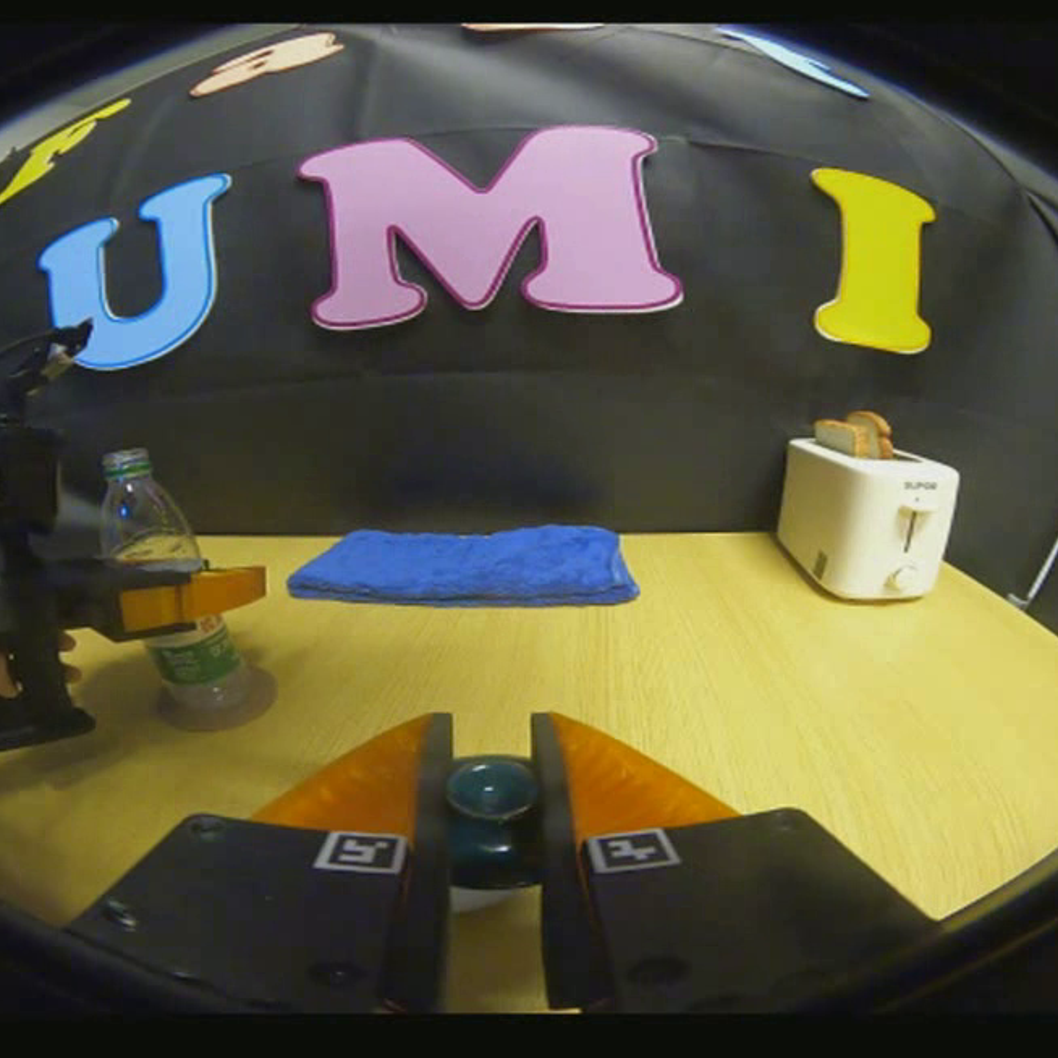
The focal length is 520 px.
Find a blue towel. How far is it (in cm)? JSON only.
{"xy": [539, 565], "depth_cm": 54.0}
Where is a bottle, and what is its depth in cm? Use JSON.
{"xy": [143, 524], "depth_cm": 27.6}
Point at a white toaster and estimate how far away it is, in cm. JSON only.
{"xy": [863, 505], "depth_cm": 38.4}
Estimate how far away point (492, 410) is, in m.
0.576
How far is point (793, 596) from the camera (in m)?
0.460
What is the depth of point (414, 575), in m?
0.543
